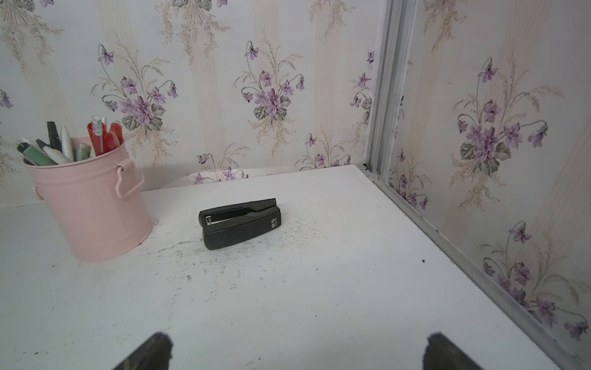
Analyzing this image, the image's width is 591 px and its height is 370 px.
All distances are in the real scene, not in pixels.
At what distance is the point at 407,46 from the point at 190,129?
1.350 feet

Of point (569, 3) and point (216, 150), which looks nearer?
point (569, 3)

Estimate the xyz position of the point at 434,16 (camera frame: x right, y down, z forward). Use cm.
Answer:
(20.9, -23.5, 40.7)

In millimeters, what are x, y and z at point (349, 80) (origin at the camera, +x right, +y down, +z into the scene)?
(105, -189, 523)

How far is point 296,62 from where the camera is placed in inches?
19.17

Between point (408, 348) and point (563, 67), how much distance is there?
290 millimetres

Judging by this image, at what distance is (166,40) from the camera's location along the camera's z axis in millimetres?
426

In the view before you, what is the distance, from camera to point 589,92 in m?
0.243

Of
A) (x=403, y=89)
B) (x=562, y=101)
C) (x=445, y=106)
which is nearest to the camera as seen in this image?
(x=562, y=101)

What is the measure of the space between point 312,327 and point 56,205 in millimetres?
302

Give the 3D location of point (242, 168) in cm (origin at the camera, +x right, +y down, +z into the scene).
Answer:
(-10.8, -3.1, 53.8)

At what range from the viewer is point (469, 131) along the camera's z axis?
36.5cm

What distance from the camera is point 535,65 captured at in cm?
28.5

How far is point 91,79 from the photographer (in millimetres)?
421

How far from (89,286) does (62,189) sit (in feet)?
0.332

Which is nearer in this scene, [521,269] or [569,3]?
[569,3]

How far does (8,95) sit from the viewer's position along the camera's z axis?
400 millimetres

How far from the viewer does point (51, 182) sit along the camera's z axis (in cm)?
27.4

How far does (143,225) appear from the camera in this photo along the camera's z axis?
336mm

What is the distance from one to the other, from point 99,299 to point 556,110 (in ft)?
1.628

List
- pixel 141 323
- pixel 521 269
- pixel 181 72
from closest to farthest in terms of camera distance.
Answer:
pixel 141 323
pixel 521 269
pixel 181 72

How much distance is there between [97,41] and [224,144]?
0.236 metres
